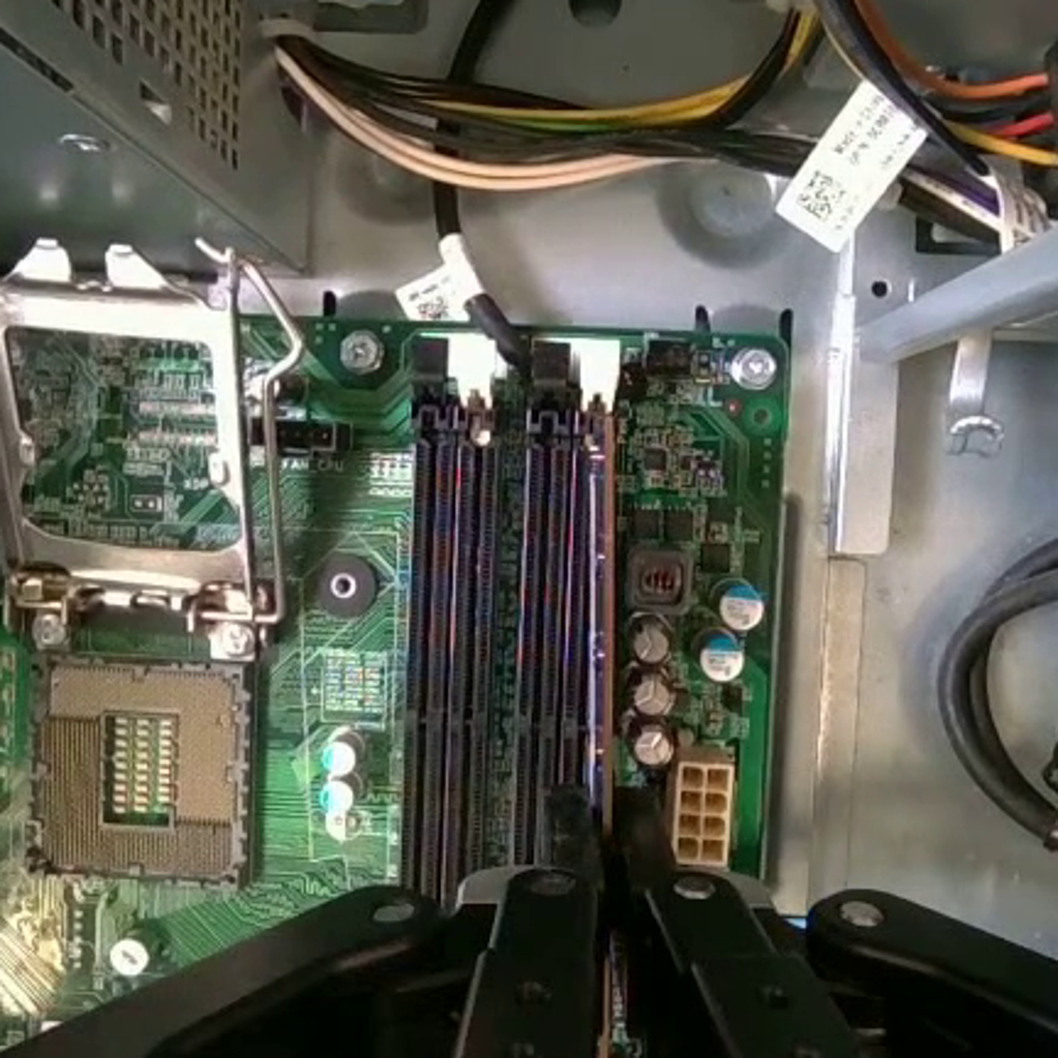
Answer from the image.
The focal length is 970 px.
### Set the gripper width for the processor socket at 143,765: how wide is it?
A. 4.0cm B. 2.1cm
A

### Tell me the distance between the processor socket at 143,765 and the ram at 601,652.
A. 5.5cm B. 3.3cm C. 9.2cm D. 2.0cm
C

